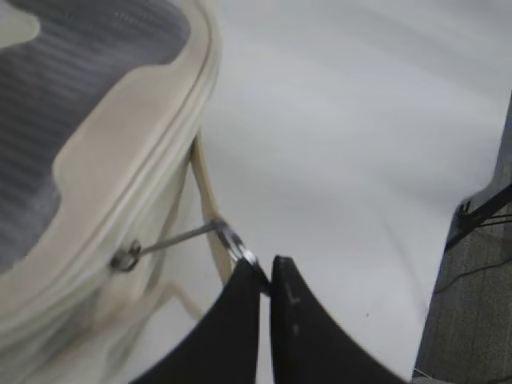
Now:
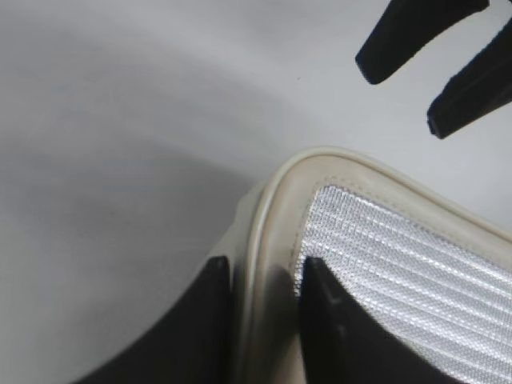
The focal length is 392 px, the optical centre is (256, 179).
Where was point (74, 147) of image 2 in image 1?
out of view
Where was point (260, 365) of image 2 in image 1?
moved
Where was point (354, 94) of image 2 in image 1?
[238, 35]
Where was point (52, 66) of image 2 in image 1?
out of view
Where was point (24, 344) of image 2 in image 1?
out of view
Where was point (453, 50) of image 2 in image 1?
[348, 22]
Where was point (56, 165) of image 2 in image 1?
out of view
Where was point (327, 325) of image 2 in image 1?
on the gripper
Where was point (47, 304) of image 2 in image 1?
out of view
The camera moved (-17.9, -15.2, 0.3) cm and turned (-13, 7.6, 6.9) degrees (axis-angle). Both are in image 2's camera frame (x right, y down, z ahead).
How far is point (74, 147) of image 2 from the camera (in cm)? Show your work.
Same point in image 1: out of view, so can't triangulate
Depth by eye ≈ 27.9 cm
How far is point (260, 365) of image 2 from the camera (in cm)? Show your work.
Same point in image 1: it moved, so can't triangulate
Depth by eye ≈ 10.8 cm
